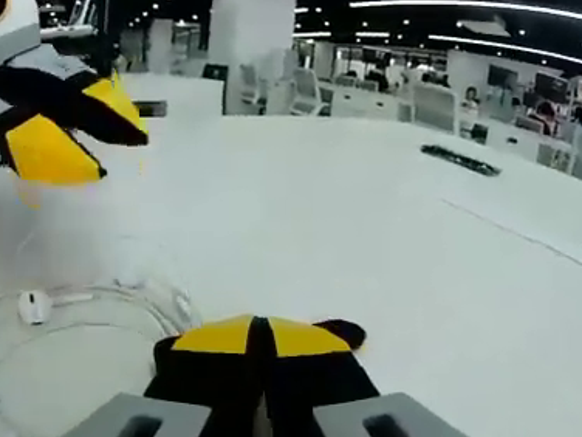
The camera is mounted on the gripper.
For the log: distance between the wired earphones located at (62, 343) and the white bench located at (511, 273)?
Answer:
That's roughly 26.9 cm.
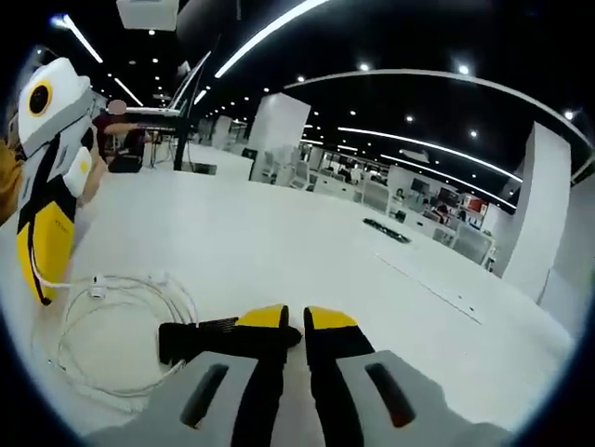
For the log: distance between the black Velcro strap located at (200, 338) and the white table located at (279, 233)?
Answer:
That's roughly 21.1 cm.
